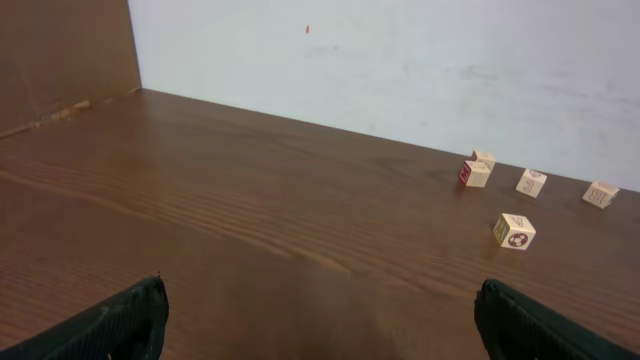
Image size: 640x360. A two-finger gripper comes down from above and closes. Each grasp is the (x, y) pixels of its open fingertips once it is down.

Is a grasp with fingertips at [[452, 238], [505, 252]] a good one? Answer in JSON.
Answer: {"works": false, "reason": "misses"}

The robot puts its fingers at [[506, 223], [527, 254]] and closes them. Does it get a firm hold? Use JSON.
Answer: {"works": true}

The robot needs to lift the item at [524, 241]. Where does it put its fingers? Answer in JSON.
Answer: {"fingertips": [[486, 220], [534, 258]]}

